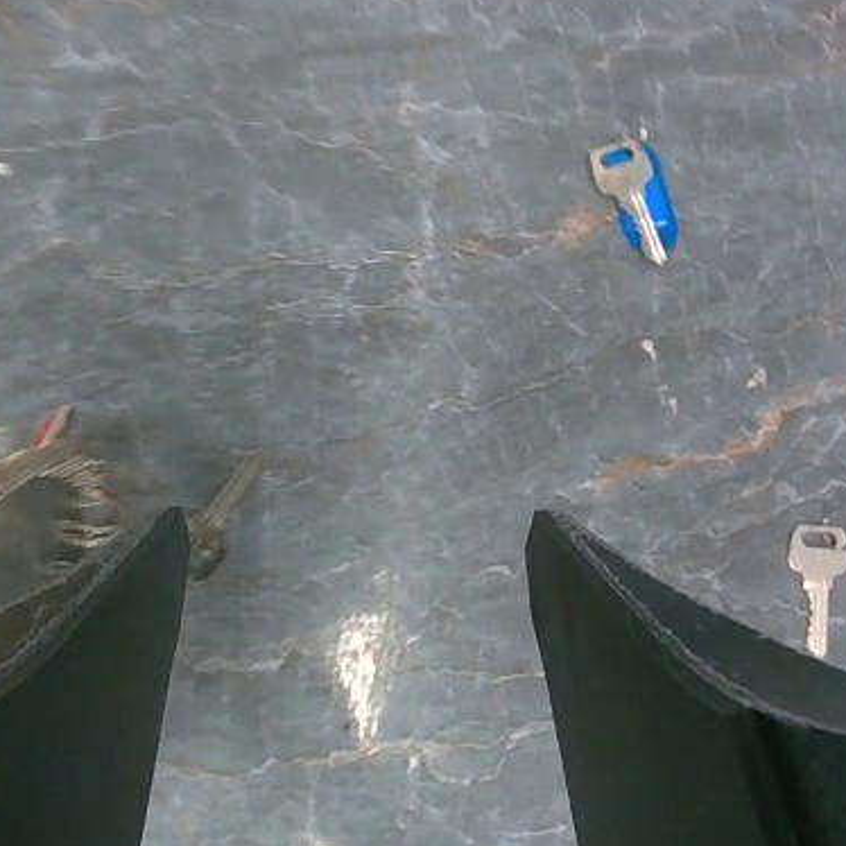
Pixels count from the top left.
Find the depth of the small bare metal key at 815,548. Use a full sentence.
Measured from the camera, the small bare metal key at 815,548 is 35.5 cm away.
Kindly provide the distance between the small bare metal key at 815,548 and the blue-tagged key at 625,166. Use a full sentence.
As the crow flies, the small bare metal key at 815,548 to the blue-tagged key at 625,166 is 17.3 cm.
Before I go further, how long is the blue-tagged key at 625,166? Use a full sentence.
Physically, the blue-tagged key at 625,166 is about 5.3 cm in length.
